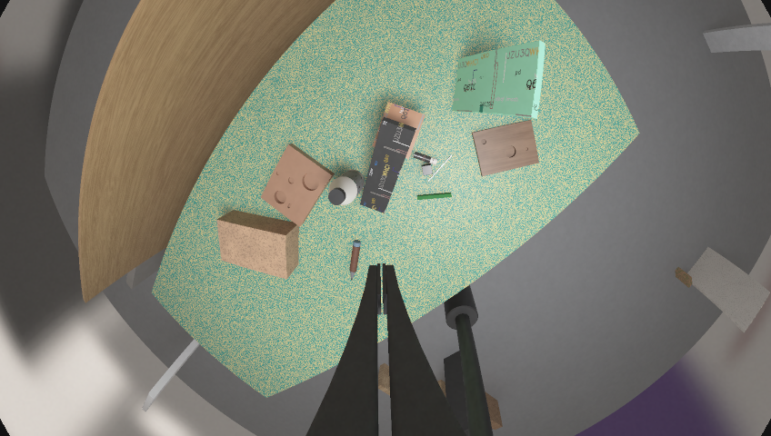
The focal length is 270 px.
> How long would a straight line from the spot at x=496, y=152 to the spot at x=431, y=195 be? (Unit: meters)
0.17
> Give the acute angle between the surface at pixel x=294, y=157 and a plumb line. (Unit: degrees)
90
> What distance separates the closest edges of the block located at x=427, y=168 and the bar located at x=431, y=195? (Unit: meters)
0.05
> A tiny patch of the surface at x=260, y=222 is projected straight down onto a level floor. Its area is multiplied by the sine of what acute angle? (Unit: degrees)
0
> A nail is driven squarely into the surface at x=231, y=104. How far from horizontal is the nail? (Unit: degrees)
0
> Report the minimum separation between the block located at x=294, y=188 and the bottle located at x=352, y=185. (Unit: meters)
0.02
